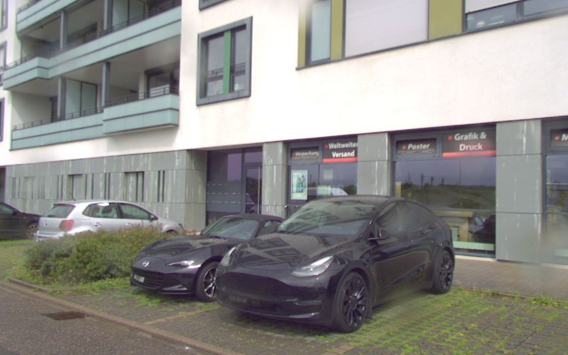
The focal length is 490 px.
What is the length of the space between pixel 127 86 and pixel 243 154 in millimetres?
13349

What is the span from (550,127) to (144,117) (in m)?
14.5

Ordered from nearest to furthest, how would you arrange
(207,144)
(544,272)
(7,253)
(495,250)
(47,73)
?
(544,272) → (495,250) → (7,253) → (207,144) → (47,73)

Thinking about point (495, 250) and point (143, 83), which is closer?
point (495, 250)

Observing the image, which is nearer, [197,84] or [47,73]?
[197,84]

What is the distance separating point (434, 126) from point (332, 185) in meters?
3.83

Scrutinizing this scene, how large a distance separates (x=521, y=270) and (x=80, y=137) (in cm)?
2065

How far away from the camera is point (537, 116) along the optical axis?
10626 mm

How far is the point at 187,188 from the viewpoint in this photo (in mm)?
18394

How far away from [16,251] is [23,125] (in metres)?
19.6

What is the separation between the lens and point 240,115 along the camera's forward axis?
16.6 metres

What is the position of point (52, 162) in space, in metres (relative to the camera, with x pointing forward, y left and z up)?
(25.83, 12.31, 0.78)

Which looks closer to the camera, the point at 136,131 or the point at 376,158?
the point at 376,158

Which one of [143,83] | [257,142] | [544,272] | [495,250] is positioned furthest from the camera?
[143,83]

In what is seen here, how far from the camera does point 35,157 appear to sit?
89.1 feet

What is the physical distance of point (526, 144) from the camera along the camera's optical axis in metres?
10.7

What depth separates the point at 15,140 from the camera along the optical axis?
1153 inches

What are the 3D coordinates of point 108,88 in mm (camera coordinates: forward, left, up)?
(23047, 8314, 4092)

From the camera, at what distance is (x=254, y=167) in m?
17.6

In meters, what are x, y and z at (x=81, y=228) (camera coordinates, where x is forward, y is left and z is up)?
(11.18, 4.65, -1.13)

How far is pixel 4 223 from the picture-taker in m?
16.4

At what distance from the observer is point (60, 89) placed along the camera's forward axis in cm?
2905

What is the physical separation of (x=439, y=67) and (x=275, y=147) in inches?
220
